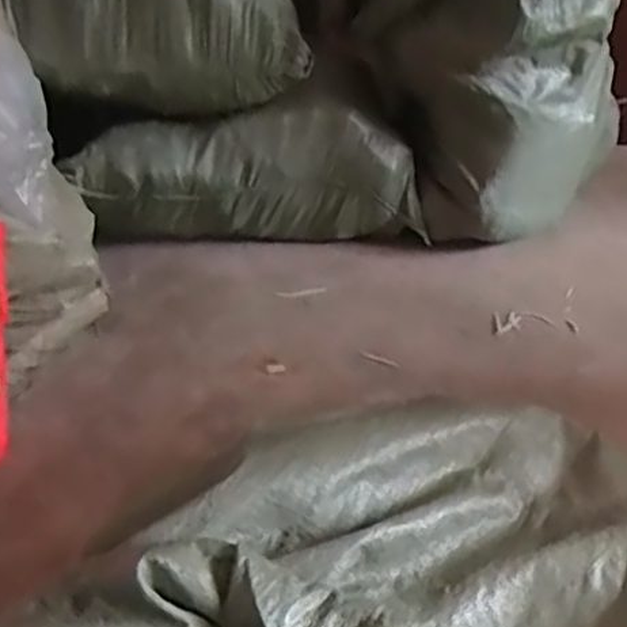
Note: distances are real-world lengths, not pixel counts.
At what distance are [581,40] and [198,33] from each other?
752 mm

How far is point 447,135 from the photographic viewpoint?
1.718 meters

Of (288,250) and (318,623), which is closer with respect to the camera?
(318,623)

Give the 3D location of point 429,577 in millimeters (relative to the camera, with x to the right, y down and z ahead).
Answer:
(128, 290, 899)

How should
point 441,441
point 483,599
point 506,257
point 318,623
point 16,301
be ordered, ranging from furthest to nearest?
point 506,257 → point 16,301 → point 441,441 → point 483,599 → point 318,623

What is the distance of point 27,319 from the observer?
4.628 feet

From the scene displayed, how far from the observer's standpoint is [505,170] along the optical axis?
5.692ft

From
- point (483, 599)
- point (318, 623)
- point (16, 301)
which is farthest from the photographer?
point (16, 301)

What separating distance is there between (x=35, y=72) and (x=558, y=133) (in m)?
1.054

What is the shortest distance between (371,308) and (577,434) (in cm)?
63.4

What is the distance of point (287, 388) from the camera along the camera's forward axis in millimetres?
1414

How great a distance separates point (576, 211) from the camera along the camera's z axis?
6.349ft

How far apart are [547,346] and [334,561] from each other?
31.96 inches

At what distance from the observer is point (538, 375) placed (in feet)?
4.730

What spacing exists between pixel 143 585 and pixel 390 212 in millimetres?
1216

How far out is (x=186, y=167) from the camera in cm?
172.5

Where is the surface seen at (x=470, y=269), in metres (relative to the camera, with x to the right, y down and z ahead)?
(0.337, -0.095, 1.763)

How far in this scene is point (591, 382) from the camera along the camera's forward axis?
142.6 cm

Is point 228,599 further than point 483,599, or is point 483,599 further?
point 483,599

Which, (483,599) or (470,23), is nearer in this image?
(483,599)

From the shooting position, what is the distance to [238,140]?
66.23 inches

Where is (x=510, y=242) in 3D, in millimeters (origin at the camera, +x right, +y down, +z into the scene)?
(443, -160, 1842)

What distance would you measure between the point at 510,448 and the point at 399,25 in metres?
0.994
